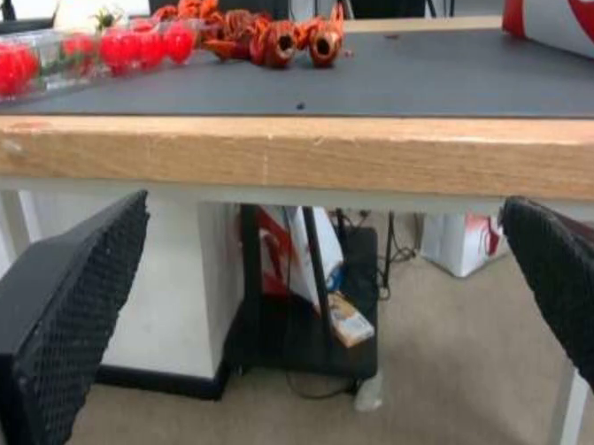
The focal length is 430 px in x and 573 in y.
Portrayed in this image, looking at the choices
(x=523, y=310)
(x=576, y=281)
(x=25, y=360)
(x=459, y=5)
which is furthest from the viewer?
(x=459, y=5)

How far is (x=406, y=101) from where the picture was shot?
262mm

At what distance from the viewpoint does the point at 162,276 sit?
1127 millimetres

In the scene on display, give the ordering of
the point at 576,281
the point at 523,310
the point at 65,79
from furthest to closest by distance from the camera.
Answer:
1. the point at 523,310
2. the point at 65,79
3. the point at 576,281

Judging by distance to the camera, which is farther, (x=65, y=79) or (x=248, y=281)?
(x=248, y=281)

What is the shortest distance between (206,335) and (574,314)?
112.5 cm

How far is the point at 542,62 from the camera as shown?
346mm

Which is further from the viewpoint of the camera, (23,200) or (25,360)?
(23,200)

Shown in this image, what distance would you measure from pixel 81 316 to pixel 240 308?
126.6cm

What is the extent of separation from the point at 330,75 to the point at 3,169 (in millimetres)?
230

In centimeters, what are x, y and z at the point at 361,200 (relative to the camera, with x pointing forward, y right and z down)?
(22.9, 3.4, -0.9)

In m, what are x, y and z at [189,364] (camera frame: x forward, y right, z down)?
(1.201, -0.300, 0.293)

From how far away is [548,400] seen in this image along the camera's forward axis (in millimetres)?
1162

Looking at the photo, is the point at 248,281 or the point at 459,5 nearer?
the point at 248,281

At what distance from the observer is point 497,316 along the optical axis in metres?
1.421

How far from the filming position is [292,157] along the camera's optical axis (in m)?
0.223

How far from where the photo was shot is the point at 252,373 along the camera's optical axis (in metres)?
1.259

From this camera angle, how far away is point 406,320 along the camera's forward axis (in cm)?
141.6

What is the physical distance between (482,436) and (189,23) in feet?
3.394

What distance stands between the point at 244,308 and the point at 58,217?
0.547 metres

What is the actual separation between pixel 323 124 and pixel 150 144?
0.315ft

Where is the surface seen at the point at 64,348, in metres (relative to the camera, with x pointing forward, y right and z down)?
(0.081, -0.044, 0.018)

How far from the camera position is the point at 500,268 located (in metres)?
1.633
